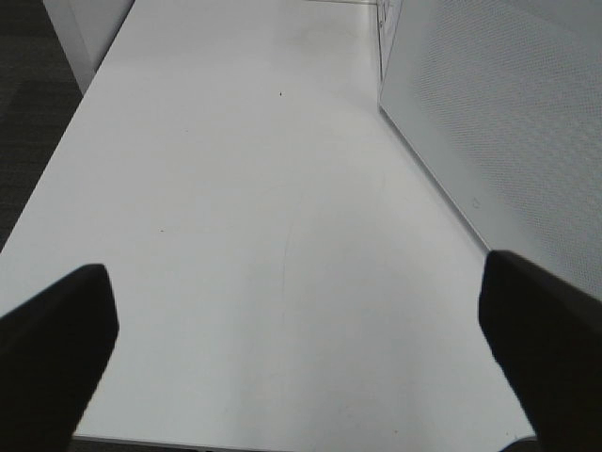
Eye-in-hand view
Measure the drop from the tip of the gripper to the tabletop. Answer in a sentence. The tips are 24.5 centimetres up.
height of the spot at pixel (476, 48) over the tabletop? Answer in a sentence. It's 15.3 centimetres up.
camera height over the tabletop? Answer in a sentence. The camera is at 36.0 centimetres.
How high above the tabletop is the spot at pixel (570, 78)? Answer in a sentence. It's 18.3 centimetres up.
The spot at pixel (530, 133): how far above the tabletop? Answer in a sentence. It's 13.4 centimetres up.
